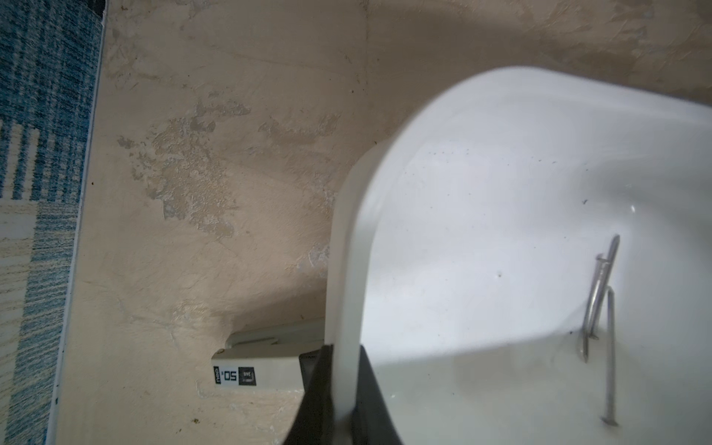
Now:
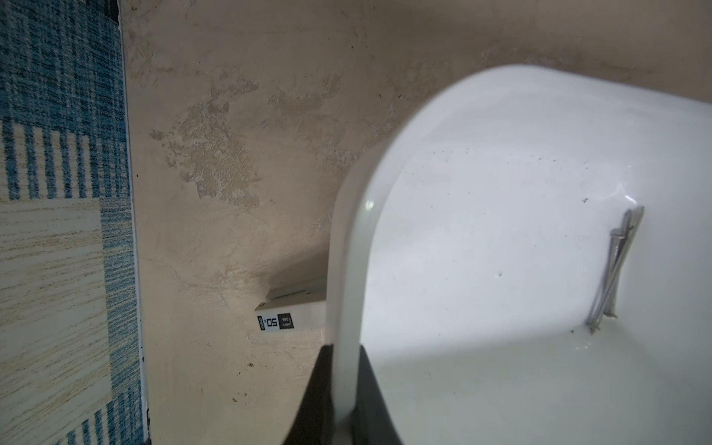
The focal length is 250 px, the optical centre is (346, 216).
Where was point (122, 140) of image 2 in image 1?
[82, 140]
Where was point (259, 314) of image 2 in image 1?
[216, 364]
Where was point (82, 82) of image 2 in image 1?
[44, 70]
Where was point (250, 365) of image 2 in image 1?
[195, 421]
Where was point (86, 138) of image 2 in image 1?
[36, 132]
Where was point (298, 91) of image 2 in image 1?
[292, 124]
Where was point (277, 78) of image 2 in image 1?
[272, 107]
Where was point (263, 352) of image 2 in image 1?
[213, 405]
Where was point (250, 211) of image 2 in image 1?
[222, 241]
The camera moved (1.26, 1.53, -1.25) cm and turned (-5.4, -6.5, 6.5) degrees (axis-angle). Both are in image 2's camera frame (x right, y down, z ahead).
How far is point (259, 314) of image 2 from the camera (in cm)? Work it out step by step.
Match in image 1: (216, 364)
Lens distortion: small, but non-square pixels can throw off triangulation
Depth by eye: about 22.8 cm
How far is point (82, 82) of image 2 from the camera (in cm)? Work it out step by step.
Match in image 1: (44, 70)
Lens distortion: small, but non-square pixels can throw off triangulation
Depth by eye: about 29.2 cm
